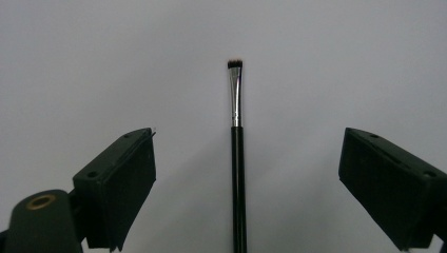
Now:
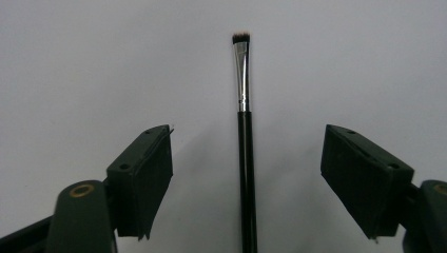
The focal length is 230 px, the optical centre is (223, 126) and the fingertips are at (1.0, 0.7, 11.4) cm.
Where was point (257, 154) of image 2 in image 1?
[248, 164]
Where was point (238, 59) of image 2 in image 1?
[232, 82]
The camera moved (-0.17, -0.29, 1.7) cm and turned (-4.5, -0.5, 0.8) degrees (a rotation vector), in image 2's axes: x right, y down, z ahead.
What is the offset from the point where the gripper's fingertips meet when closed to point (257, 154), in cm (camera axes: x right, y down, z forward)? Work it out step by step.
Match in image 1: (248, 164)
Lens distortion: small
Corrected for the turn = (248, 164) rotated by (4.5, 0.5, -0.8) degrees = (250, 145)
Disparity in y = 145 - 154 = -9 px, too small to triangulate
Estimated depth ~ 12.3 cm
Right of the camera = (x - centre x) * depth / focal length = (257 - 223) * 12.3 / 230 = 1.8 cm
Down from the camera = (y - centre y) * depth / focal length = (154 - 126) * 12.3 / 230 = 1.5 cm
From the fingertips = (right, down, depth) - fingertips = (1.8, 1.5, 12.3) - (1.0, 0.7, 11.4) = (0.8, 0.8, 0.9) cm
If I closed now, would that point be between the fingertips? maybe
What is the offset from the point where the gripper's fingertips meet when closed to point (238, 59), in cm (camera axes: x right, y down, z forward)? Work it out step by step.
Match in image 1: (232, 82)
Lens distortion: small
Corrected for the turn = (232, 82) rotated by (4.5, 0.5, -0.8) degrees = (233, 63)
Disparity in x = 233 - 238 = -5 px, too small to triangulate
Estimated depth ~ 13.1 cm
Right of the camera = (x - centre x) * depth / focal length = (238 - 223) * 13.1 / 230 = 0.9 cm
Down from the camera = (y - centre y) * depth / focal length = (59 - 126) * 13.1 / 230 = -3.8 cm
From the fingertips = (right, down, depth) - fingertips = (0.9, -3.8, 13.1) - (1.0, 0.7, 11.4) = (-0.1, -4.5, 1.7) cm
If I closed now, would that point be between the fingertips? no
